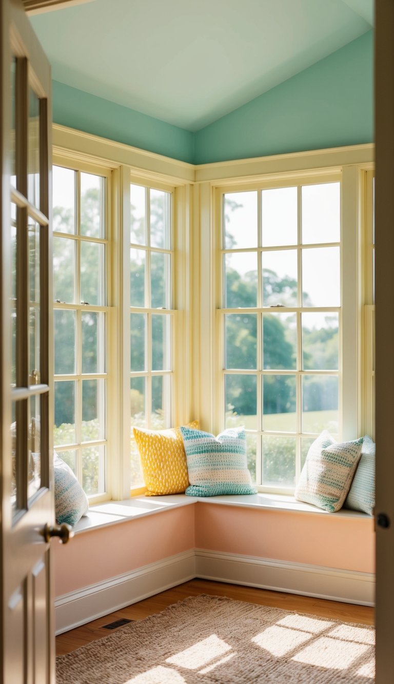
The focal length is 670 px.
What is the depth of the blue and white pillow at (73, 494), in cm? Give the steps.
Edge pixels: (55, 452), (59, 524)
Physical size ≈ 37.8 cm
Size in the image = √((59 - 55)² + (524 - 452)²) = 72 px
Depth = focal length · physical size / size in the image = 670 · 37.8 / 72 = 351.7 cm
